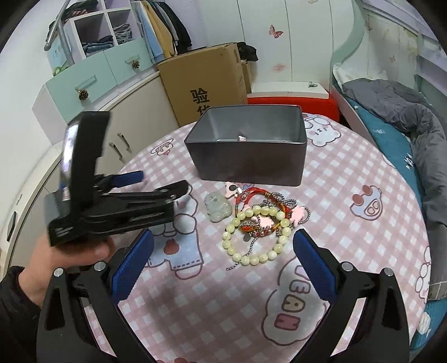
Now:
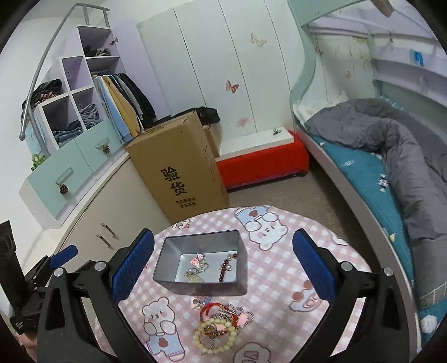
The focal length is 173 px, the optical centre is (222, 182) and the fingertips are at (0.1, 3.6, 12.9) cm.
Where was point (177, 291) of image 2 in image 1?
[206, 175]
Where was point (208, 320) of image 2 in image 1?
[250, 209]
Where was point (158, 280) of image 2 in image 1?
[191, 143]
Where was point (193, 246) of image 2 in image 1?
[235, 128]
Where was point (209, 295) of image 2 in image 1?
[251, 181]
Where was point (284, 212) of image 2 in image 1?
[335, 122]
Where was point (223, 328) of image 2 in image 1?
[270, 224]
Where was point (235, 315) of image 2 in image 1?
[287, 207]
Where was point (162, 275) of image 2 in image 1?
[197, 139]
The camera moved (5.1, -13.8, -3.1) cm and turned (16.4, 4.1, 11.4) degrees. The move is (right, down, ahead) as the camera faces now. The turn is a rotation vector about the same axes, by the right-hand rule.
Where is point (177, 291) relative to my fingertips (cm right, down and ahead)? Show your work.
Match in image 1: (206, 175)
Lens distortion: too large to triangulate
Depth by eye ≈ 25.4 cm
Right of the camera ≈ -8.1 cm
Down from the camera ≈ 19.4 cm
From the fingertips = (right, down, depth) − fingertips = (-8.1, 19.4, 25.4) − (0.1, 3.6, 12.9) = (-8.2, 15.8, 12.5) cm
Would closing now pinch that exact spot? no
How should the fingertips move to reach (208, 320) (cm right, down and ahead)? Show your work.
Match in image 1: (250, 209)
Lens distortion: too large to triangulate
Depth by eye ≈ 20.3 cm
Right of the camera ≈ -2.3 cm
Down from the camera ≈ 21.5 cm
From the fingertips = (right, down, depth) − fingertips = (-2.3, 21.5, 20.3) − (0.1, 3.6, 12.9) = (-2.4, 17.9, 7.4) cm
Would closing now pinch that exact spot? no
